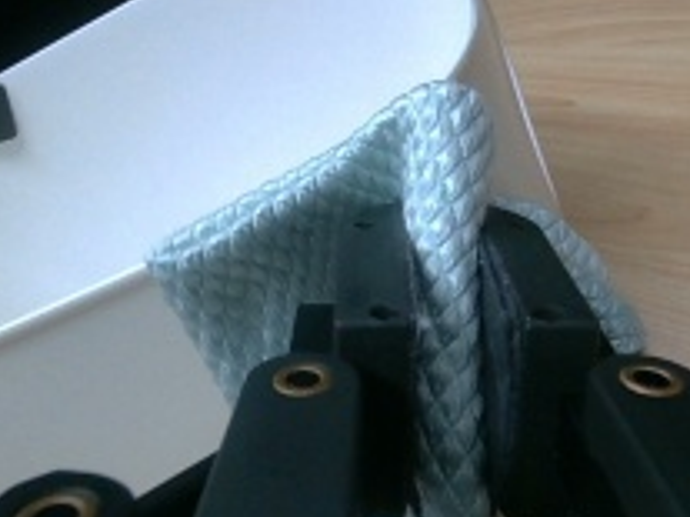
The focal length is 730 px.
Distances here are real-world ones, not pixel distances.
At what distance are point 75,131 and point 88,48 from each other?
0.039 metres

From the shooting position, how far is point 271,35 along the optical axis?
0.879ft

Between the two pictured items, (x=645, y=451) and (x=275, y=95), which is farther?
(x=275, y=95)

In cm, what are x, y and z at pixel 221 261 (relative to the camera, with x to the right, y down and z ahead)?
(-1.8, 0.0, 10.5)

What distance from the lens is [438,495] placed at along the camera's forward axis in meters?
0.083

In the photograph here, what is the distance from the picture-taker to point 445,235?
9.5cm

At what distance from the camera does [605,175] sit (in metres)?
0.302

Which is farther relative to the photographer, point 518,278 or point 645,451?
point 518,278

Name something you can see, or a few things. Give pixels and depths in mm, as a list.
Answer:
- pale blue cloth (441, 188): 97 mm

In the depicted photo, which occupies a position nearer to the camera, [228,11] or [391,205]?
[391,205]

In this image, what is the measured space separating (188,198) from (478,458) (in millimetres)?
251

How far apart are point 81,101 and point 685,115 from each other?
10.07 inches

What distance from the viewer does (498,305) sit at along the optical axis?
0.084 m

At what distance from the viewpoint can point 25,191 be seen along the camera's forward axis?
329 mm

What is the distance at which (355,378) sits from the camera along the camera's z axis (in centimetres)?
7.1

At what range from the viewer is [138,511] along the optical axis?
0.062m

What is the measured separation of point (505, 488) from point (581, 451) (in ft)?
0.036

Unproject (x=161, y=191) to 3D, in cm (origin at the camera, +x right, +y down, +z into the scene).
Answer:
(-8.0, -2.9, 31.8)
